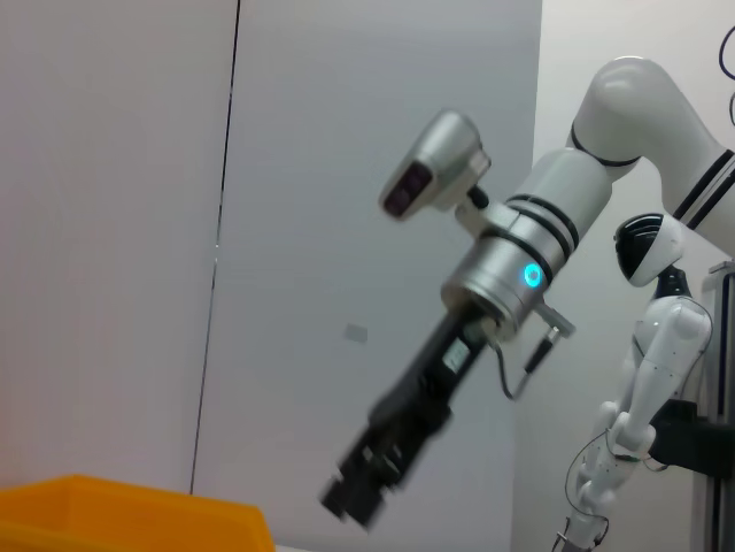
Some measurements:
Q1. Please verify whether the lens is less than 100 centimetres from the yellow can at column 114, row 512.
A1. Yes

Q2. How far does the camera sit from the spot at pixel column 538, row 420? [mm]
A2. Roughly 2411 millimetres

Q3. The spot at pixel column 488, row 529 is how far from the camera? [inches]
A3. Roughly 32.8 inches

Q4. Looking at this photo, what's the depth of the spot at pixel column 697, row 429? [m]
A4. Roughly 2.000 metres

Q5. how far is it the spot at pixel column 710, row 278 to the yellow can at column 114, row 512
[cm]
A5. Roughly 199.4 centimetres

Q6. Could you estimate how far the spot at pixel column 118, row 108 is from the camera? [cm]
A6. Roughly 70.3 centimetres

